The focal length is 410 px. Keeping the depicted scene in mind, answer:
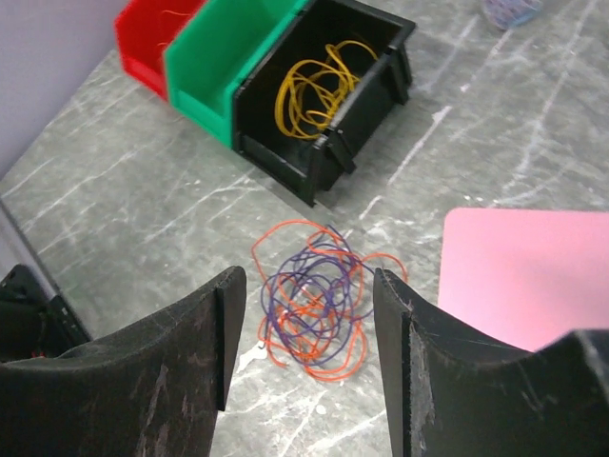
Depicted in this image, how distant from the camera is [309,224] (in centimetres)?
41.7

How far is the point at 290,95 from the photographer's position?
1.425 feet

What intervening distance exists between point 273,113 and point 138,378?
40.3cm

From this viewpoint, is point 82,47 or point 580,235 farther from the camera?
point 82,47

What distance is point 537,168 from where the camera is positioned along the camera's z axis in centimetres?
35.0

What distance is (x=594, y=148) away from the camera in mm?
337

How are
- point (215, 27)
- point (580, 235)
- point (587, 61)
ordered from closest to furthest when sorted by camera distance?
point (580, 235) < point (587, 61) < point (215, 27)

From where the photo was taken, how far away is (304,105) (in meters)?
0.450

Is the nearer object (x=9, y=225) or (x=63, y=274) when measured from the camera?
(x=63, y=274)

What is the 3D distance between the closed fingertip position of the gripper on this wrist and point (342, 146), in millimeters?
238

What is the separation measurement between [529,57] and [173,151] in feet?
1.344

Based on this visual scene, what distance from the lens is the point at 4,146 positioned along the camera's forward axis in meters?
0.639

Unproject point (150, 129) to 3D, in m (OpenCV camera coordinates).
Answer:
(-0.202, -0.131, 0.552)

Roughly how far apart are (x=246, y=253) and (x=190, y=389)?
0.345 meters

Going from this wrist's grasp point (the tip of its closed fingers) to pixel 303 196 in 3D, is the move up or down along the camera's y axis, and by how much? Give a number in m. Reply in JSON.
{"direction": "up", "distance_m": 0.048}

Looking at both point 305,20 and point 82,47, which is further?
point 82,47

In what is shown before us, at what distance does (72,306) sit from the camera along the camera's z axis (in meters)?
0.504

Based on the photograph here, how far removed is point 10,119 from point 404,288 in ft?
2.325

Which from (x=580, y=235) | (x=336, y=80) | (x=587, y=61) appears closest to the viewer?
(x=580, y=235)

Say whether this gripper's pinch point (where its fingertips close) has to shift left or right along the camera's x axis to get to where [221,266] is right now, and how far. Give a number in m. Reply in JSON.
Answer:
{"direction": "left", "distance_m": 0.089}

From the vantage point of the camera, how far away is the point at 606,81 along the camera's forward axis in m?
0.350

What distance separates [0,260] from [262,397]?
0.438 metres

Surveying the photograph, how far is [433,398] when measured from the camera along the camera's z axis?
0.219 ft

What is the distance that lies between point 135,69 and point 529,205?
49.4cm

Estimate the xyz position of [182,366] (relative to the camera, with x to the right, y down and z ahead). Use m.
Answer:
(-0.025, 0.028, 0.086)

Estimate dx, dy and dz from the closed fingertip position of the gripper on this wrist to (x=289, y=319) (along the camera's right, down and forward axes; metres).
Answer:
(-0.015, 0.068, 0.244)

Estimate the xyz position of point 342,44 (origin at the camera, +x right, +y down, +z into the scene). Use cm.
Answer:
(4.0, -19.6, 43.7)
